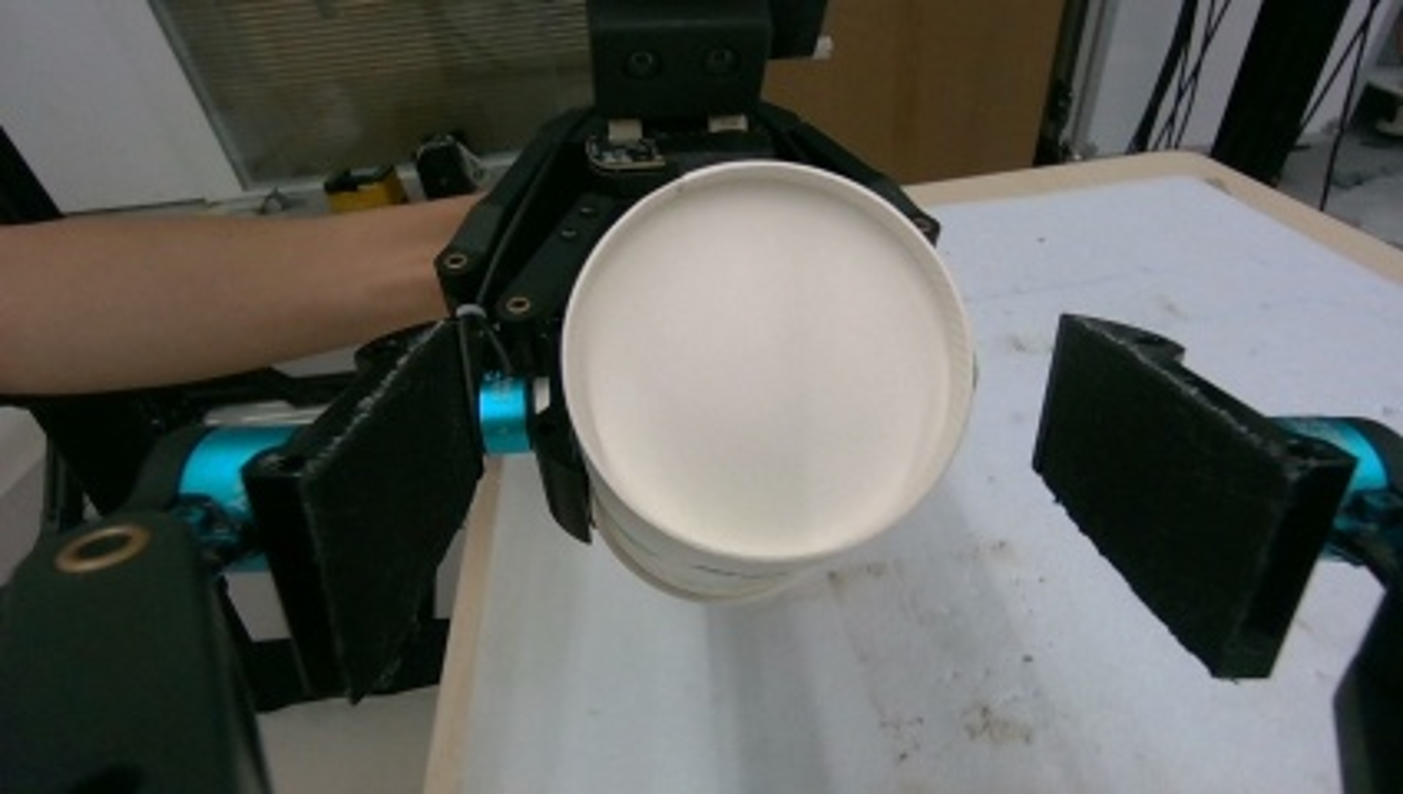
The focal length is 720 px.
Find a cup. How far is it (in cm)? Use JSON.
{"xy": [766, 378], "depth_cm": 10.0}
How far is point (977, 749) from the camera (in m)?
0.23
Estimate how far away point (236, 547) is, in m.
0.07
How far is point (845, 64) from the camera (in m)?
1.69
